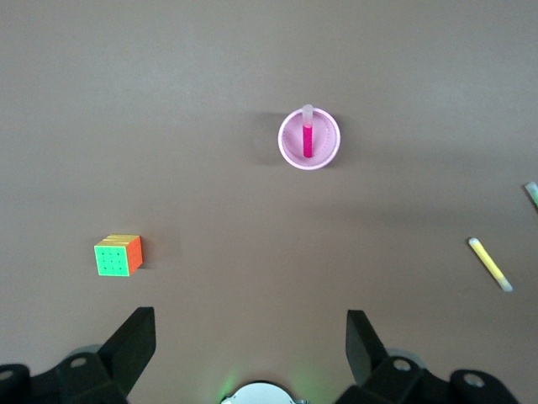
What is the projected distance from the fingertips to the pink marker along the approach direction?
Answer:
30.4 centimetres forward.
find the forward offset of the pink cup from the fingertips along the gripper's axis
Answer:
About 36.4 centimetres, forward only.
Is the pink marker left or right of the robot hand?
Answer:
Easy: right.
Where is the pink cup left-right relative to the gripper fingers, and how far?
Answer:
10.2 centimetres to the right or so.
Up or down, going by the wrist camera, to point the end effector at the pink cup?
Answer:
Direction: up.
